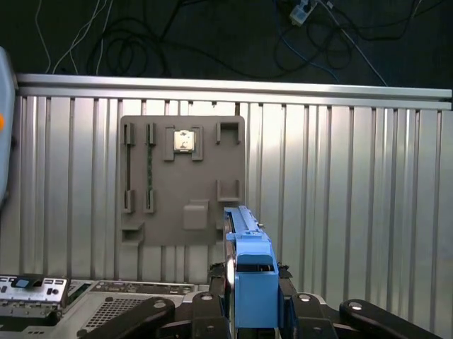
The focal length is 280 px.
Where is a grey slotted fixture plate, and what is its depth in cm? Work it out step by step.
Pixel: (182, 180)
Edge pixels: (181, 116), (181, 244)
Apparent size = 244 - 116 = 128 px
Physical size ≈ 21.4 cm
Distance from the camera = focal length · physical size / apparent size = 280 · 21.4 / 128 = 46.8 cm
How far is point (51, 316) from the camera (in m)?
0.344
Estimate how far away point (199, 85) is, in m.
0.471
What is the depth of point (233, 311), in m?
0.134
